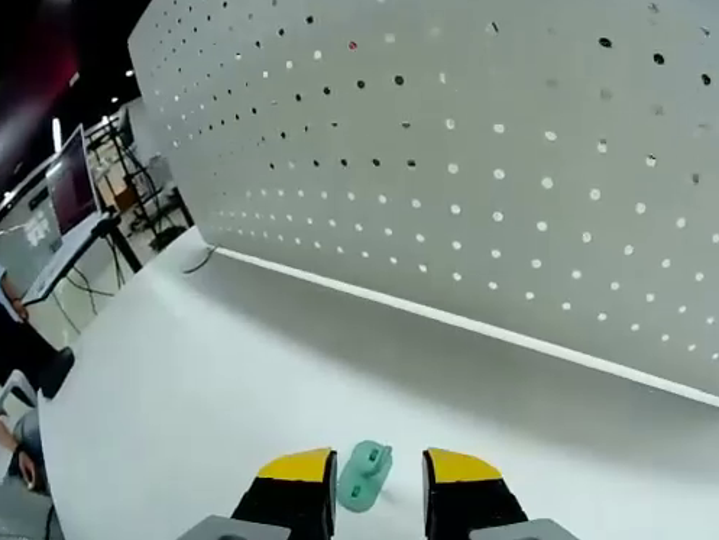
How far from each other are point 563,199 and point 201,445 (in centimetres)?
29.0

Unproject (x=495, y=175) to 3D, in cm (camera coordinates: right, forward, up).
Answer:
(7.0, 14.4, 5.1)

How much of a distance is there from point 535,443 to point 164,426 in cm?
29.3

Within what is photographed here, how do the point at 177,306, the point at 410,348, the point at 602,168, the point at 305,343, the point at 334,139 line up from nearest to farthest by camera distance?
the point at 602,168 → the point at 334,139 → the point at 410,348 → the point at 305,343 → the point at 177,306

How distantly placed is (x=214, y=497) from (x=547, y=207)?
27.5 centimetres

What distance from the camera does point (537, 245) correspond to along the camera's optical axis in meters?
0.151

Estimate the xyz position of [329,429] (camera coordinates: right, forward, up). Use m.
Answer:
(-0.022, 0.183, -0.105)

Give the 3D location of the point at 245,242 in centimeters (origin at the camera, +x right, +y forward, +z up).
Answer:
(-13.9, 35.5, 3.6)

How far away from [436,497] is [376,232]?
179 millimetres

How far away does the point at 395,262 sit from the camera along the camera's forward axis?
231 mm

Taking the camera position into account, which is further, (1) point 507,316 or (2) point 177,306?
(2) point 177,306

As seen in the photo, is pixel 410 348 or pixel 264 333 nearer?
pixel 410 348

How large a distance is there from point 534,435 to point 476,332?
0.303 feet

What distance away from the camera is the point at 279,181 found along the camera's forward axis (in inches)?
9.76

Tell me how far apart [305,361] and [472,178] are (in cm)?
17.9

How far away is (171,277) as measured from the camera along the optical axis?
0.416 meters

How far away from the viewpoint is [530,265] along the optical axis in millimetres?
162

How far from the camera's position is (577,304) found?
0.502 ft

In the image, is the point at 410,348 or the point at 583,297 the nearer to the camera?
the point at 583,297

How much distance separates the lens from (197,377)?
244 millimetres

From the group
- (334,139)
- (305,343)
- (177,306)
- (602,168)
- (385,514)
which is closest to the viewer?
(602,168)

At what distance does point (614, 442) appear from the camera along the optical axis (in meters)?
0.119

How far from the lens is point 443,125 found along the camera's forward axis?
14.3cm
